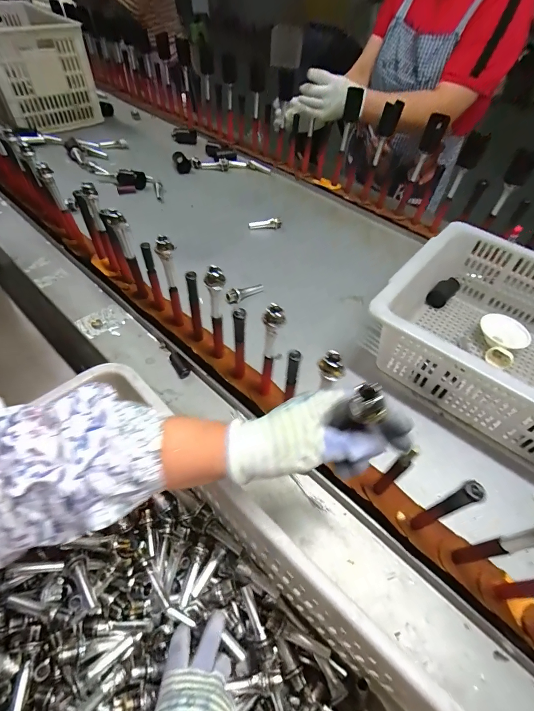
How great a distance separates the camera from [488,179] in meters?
0.788

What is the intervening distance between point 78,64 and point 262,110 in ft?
2.432

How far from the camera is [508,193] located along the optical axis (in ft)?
2.474

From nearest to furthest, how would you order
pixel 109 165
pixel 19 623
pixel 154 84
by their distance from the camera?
pixel 19 623 < pixel 109 165 < pixel 154 84

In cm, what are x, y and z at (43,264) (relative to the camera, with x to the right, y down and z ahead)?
(-48.7, -19.8, 75.4)

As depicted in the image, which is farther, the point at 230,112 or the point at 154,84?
the point at 154,84

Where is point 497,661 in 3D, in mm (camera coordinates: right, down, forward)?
(247, 328, 371)

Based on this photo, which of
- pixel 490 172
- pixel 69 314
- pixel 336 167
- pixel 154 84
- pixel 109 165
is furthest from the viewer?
pixel 154 84

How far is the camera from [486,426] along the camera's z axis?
54.2 centimetres

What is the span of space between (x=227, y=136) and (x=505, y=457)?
139.4 centimetres

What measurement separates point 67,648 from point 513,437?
2.109ft

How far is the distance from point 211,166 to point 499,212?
84.0 cm

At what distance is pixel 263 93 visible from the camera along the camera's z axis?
3.680 ft

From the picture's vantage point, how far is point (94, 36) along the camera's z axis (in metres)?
1.653

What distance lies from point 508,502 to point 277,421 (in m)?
0.406

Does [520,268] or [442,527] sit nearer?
[442,527]

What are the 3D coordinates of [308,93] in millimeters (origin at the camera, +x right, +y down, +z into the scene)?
(110, -701, 928)

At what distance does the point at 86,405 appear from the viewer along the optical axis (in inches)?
11.48

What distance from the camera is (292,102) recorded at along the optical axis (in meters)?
1.000

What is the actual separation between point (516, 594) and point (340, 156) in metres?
1.060

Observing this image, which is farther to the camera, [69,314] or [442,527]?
[69,314]

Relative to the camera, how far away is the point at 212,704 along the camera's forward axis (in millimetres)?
348

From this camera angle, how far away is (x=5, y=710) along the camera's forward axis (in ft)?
1.188
